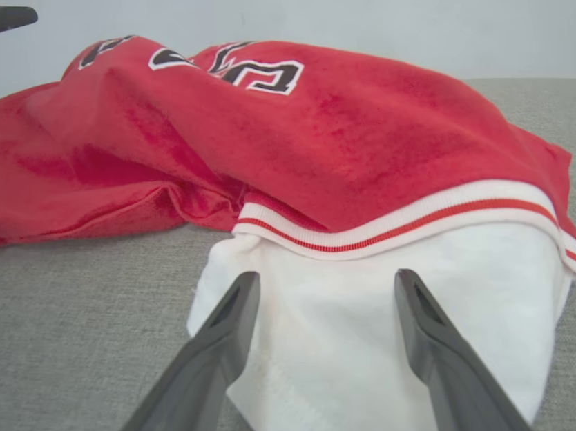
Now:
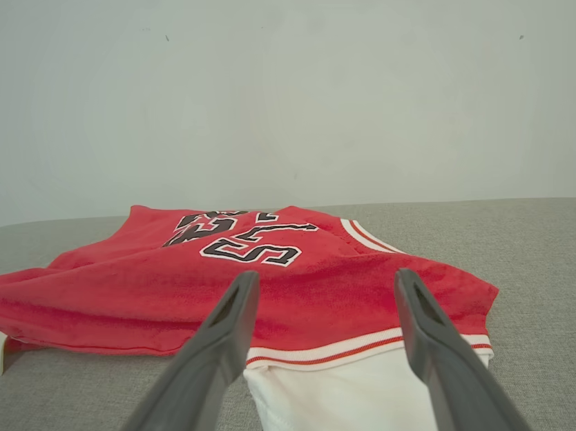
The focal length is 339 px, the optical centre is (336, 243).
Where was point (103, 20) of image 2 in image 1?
out of view
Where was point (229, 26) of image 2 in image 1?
out of view
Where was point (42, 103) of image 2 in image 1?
out of view
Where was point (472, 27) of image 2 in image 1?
out of view
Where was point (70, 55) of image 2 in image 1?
out of view
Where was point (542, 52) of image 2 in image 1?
out of view
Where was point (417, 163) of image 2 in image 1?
[423, 34]
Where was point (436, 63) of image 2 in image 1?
out of view
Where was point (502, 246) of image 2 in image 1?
[541, 125]
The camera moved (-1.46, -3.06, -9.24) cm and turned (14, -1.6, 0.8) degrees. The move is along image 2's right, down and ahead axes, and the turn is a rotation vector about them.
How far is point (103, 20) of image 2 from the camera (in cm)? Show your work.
Same point in image 1: out of view, so can't triangulate
Depth by eye ≈ 55.4 cm
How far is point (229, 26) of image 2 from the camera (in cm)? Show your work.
Same point in image 1: out of view, so can't triangulate
Depth by eye ≈ 54.8 cm
